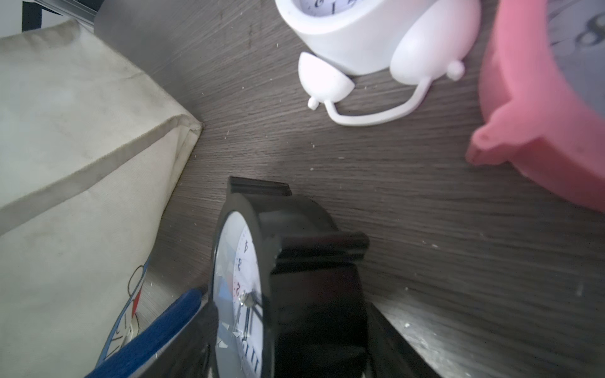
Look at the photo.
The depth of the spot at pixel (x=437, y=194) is ten centimetres.
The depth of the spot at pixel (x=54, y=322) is thirteen centimetres.
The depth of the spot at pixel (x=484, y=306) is nine centimetres.
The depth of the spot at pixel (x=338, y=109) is thirteen centimetres.
